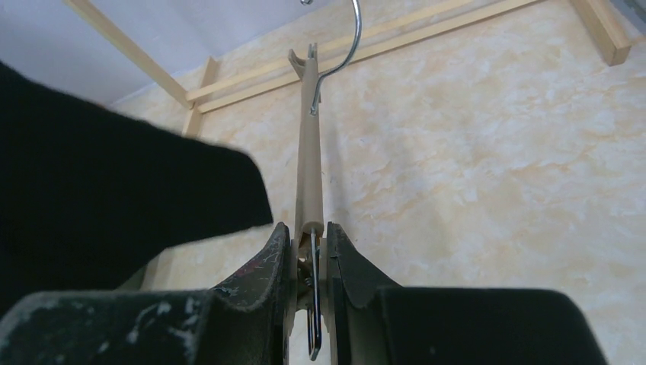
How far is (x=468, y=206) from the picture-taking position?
330 mm

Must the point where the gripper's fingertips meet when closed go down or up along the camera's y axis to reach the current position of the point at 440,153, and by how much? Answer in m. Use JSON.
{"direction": "up", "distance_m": 0.056}

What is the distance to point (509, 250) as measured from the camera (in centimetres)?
29.7

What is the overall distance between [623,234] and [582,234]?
0.03 meters

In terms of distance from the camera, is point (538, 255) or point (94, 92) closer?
point (538, 255)

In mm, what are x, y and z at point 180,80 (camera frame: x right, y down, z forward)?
(-315, -230, 724)

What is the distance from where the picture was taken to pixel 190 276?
443 millimetres

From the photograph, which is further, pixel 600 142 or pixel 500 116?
pixel 500 116

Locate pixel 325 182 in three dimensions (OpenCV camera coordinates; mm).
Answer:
(3, -2, 420)

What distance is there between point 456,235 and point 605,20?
274 millimetres

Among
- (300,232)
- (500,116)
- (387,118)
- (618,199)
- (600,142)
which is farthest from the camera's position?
(387,118)

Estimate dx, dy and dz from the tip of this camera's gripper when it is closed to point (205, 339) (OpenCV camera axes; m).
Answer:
(-0.009, -0.004, -0.114)

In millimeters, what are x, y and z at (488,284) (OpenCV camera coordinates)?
(147, 89, 291)

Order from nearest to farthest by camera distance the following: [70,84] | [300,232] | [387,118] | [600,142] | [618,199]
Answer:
[300,232], [618,199], [600,142], [387,118], [70,84]

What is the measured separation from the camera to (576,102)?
1.095 ft

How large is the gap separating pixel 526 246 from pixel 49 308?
0.34 metres

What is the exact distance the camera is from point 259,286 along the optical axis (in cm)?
7.8

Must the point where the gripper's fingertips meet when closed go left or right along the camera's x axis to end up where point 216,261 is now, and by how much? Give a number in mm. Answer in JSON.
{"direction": "left", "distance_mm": 138}

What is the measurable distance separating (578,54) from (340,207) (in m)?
0.31

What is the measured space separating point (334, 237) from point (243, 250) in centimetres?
33.1

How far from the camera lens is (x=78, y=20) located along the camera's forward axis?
2.069 ft

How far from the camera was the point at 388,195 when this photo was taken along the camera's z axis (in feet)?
1.23

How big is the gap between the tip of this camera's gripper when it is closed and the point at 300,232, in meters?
0.008

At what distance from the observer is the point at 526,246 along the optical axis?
0.29m

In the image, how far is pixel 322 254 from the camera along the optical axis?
0.14 meters

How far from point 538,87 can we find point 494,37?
0.328 ft

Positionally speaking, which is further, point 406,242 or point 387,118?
point 387,118
